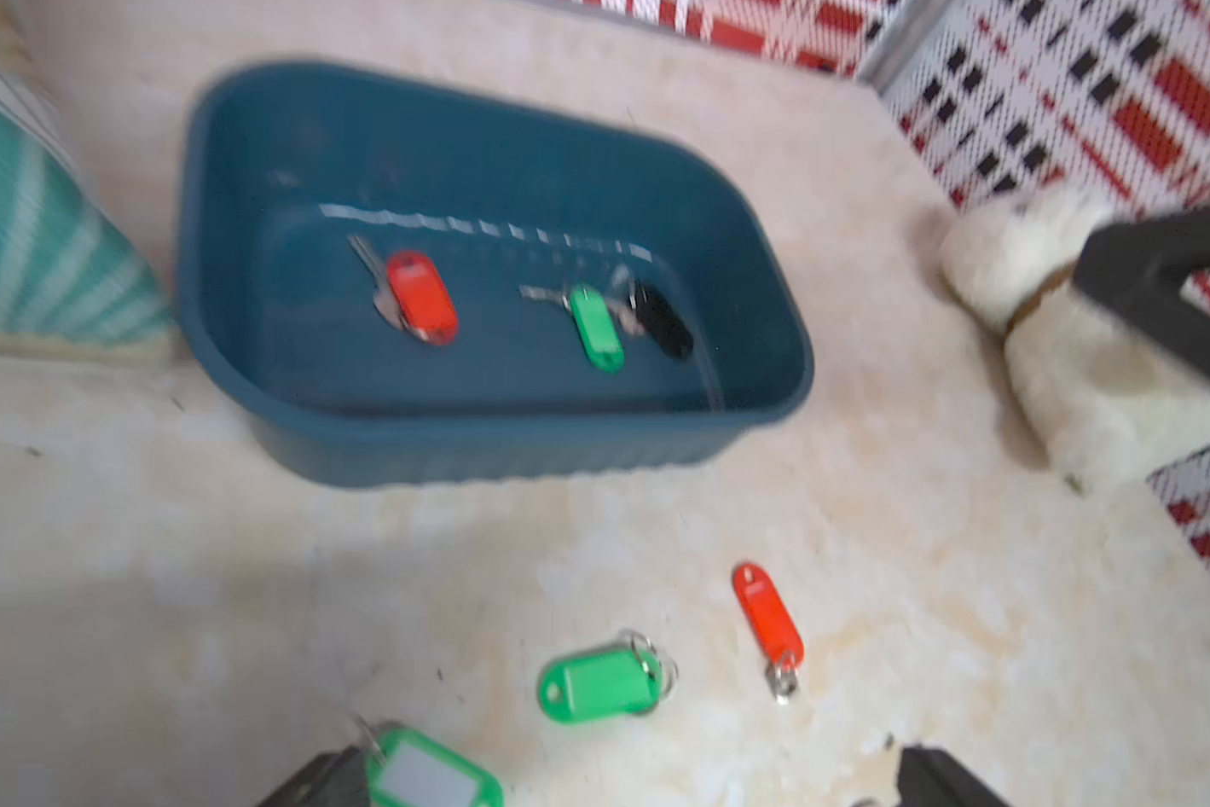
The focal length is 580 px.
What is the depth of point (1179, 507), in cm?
52.4
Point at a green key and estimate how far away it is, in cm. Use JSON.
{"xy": [427, 783], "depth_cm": 19.1}
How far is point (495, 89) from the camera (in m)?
0.38
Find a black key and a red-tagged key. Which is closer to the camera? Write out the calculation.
Black key: pixel (655, 314), depth ≈ 33.0 cm
Red-tagged key: pixel (751, 583), depth ≈ 27.8 cm
Depths: 27.8 < 33.0
Closer: red-tagged key
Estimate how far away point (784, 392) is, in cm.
27.5
